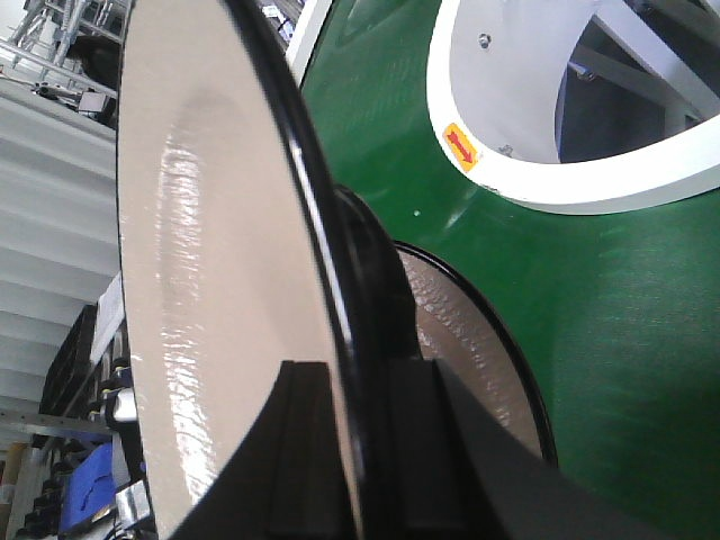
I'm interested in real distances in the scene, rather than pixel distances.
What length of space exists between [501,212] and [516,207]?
25mm

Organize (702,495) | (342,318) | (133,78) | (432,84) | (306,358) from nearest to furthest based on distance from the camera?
(342,318) → (306,358) → (133,78) → (702,495) → (432,84)

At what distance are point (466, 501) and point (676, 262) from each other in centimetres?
39.3

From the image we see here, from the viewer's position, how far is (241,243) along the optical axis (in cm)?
19.3

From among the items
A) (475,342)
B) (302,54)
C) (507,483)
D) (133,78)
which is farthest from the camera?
(302,54)

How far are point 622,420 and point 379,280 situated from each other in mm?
349

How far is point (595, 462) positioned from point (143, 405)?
0.32 m

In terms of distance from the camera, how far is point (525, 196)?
1.636 ft

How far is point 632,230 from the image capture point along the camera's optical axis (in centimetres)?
44.1

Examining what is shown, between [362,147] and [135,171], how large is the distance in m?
0.65

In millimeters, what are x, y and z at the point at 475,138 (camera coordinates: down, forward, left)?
(-117, 573, -118)

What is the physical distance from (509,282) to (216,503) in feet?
1.58

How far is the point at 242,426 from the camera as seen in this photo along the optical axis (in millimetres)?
210

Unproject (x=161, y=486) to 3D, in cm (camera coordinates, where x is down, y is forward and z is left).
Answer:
(9.6, 23.0, 8.2)

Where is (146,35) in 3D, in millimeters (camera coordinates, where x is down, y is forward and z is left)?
(-68, 176, 67)

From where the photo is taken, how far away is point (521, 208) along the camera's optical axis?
0.54m

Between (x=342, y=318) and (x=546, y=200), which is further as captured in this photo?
(x=546, y=200)

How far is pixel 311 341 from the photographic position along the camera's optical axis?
16.5cm

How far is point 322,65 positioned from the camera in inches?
43.03

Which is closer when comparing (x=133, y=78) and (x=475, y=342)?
(x=133, y=78)

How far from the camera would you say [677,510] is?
0.34m

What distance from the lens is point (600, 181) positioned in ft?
1.44

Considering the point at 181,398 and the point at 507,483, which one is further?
the point at 181,398
